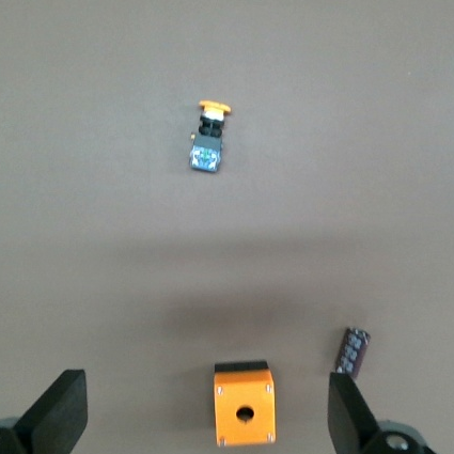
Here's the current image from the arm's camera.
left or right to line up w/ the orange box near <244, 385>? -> From what I can see, right.
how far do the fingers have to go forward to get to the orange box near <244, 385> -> Looks like 31.7 centimetres.
